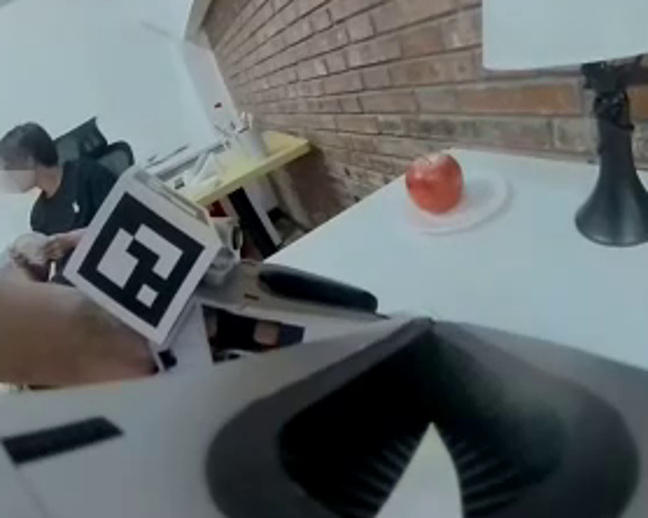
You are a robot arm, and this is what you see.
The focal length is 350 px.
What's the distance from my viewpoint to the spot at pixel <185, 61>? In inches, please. 80.1 inches
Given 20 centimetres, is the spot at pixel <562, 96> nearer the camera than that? No
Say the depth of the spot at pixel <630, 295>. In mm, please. 223 millimetres
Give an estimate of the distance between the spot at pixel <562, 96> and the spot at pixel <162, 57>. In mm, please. 2360 millimetres
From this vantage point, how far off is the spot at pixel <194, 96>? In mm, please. 2154 millimetres
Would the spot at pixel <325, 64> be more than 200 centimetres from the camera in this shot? No
